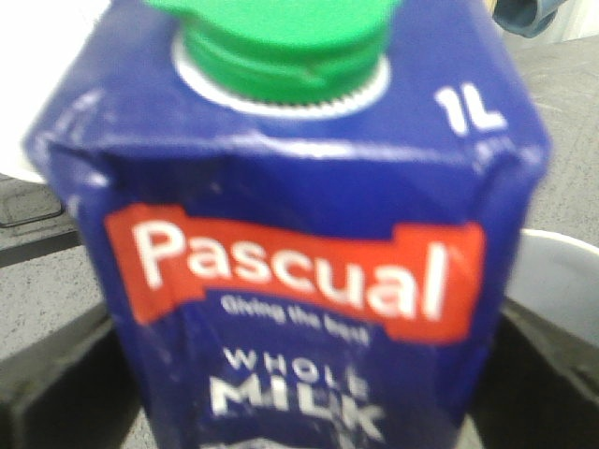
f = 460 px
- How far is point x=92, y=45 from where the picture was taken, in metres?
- 0.066 metres.
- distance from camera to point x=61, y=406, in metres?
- 0.072 metres.
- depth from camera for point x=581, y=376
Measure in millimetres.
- 69 millimetres.
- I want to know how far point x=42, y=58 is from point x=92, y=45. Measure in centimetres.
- 19.4 centimetres.
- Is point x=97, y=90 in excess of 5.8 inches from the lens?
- No.
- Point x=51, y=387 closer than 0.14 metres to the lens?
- Yes.
